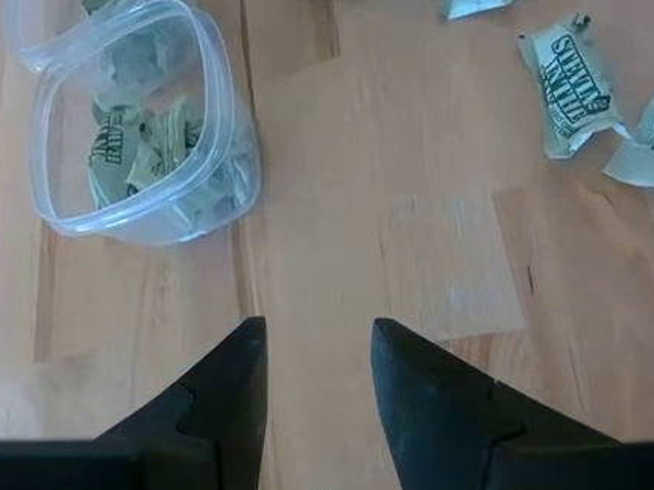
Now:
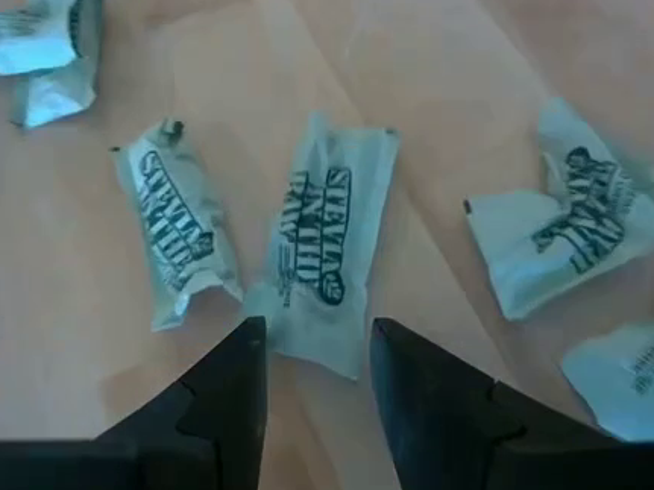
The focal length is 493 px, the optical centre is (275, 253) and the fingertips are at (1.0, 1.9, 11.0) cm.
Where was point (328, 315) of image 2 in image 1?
out of view
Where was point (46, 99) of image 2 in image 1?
out of view
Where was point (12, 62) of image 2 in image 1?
out of view
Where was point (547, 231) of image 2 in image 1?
out of view
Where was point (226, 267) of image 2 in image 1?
[621, 118]
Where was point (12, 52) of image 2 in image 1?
out of view
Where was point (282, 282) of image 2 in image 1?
out of view
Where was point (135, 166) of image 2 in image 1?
[544, 47]
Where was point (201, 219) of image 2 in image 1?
[601, 86]
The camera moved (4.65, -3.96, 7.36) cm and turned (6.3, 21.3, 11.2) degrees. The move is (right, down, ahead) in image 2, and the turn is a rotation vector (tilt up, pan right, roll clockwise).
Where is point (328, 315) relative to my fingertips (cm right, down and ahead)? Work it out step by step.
In image 1: out of view, so can't triangulate
Depth ≈ 10.9 cm
Right of the camera = (x − centre x) × depth / focal length = (328 − 275) × 10.9 / 493 = 1.2 cm
Down from the camera = (y − centre y) × depth / focal length = (315 − 253) × 10.9 / 493 = 1.4 cm
From the fingertips = (right, down, depth) − fingertips = (1.2, 1.4, 10.9) − (1.0, 1.9, 11.0) = (0.2, -0.5, -0.1) cm
Would closing now pinch that exact spot? yes
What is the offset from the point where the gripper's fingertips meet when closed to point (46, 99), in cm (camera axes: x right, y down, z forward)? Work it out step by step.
In image 1: out of view, so can't triangulate
Depth ≈ 13.4 cm
Right of the camera = (x − centre x) × depth / focal length = (46 − 275) × 13.4 / 493 = -6.2 cm
Down from the camera = (y − centre y) × depth / focal length = (99 − 253) × 13.4 / 493 = -4.2 cm
From the fingertips = (right, down, depth) − fingertips = (-6.2, -4.2, 13.4) − (1.0, 1.9, 11.0) = (-7.2, -6.1, 2.4) cm
Would closing now pinch that exact spot? no
